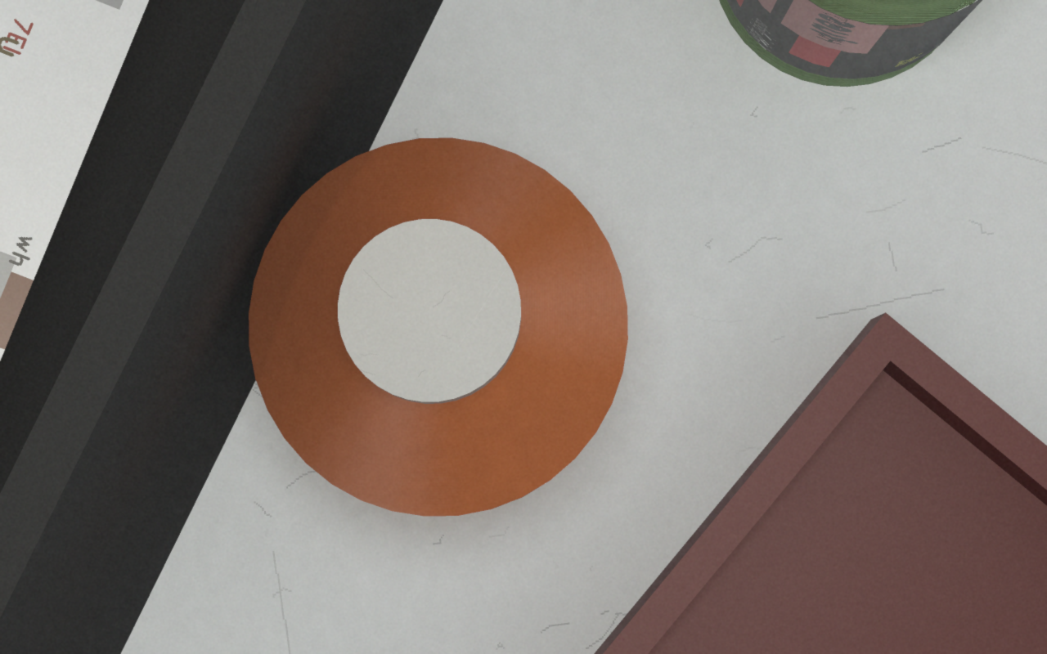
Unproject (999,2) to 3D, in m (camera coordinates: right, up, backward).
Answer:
(0.105, 0.071, -0.732)

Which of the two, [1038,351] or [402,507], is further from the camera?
[1038,351]

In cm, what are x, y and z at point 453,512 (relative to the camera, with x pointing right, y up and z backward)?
(-1.3, -3.3, -59.6)

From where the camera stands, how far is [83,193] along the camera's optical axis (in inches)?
28.62

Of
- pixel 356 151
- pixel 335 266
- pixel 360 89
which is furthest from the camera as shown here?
pixel 356 151

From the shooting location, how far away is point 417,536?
72.6 centimetres

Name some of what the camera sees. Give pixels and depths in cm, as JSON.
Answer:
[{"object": "bottle", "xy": [438, 327], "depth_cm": 54.2}]

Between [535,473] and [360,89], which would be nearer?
[535,473]

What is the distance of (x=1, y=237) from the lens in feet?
2.059

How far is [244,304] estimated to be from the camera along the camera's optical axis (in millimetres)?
632

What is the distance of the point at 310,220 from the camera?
1.939 ft

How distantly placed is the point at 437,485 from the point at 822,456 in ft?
0.520

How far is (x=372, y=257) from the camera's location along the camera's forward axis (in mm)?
543

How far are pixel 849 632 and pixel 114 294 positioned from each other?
0.860 feet

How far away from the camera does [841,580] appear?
72.3 cm

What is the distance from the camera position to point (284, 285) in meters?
0.588

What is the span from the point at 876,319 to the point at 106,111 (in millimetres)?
174

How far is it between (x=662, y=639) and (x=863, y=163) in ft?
0.372
